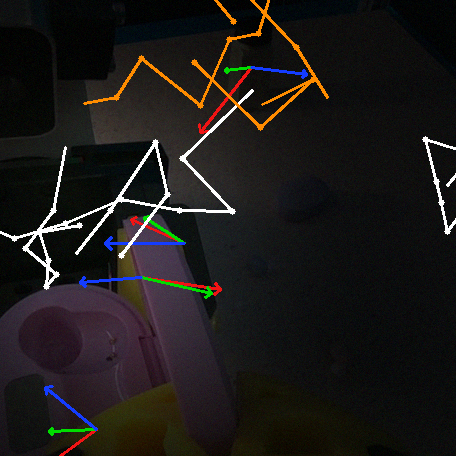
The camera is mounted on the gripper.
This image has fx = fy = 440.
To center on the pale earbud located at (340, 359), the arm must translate right.
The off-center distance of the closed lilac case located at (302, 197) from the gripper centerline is 0.09 metres to the right.
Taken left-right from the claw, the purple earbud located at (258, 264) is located 0.04 metres to the right.
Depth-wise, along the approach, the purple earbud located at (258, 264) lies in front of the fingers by 0.29 metres.
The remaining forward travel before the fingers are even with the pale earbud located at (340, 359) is 0.21 metres.
